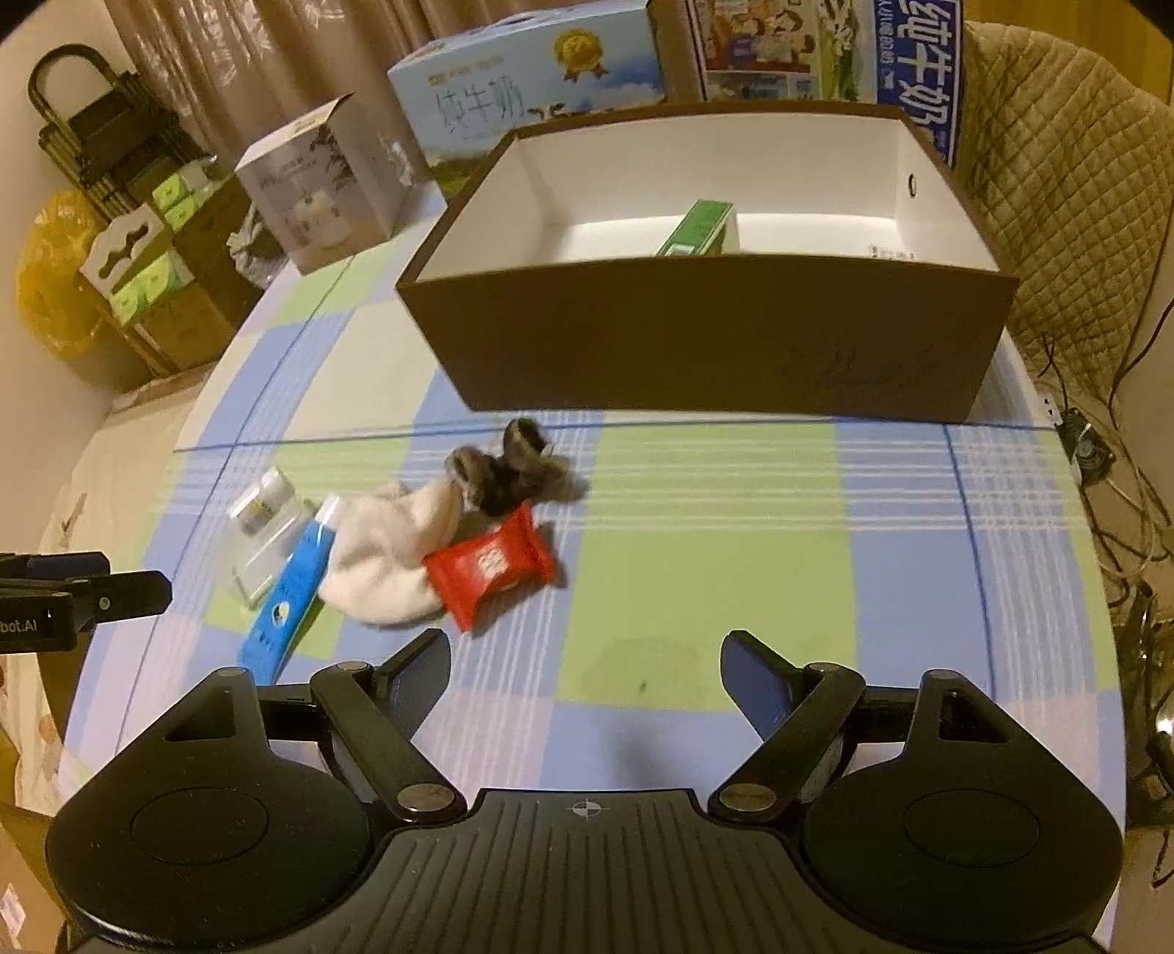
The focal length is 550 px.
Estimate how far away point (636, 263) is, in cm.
24.0
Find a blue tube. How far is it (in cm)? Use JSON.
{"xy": [293, 587], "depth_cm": 31.8}
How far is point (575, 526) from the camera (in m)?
0.309
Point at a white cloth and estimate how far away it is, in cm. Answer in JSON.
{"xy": [386, 561], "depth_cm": 29.2}
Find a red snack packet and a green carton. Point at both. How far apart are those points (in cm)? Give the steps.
Red snack packet: pixel (491, 565), depth ≈ 27.9 cm
Green carton: pixel (698, 229), depth ≈ 34.2 cm
Difference in the image plane ≈ 25.7 cm
Depth difference = 34.2 − 27.9 = 6.3 cm
Total distance = √(difference in the image plane² + depth difference²) = √(25.7² + 6.3²) = 26.5 cm
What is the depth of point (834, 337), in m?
0.252
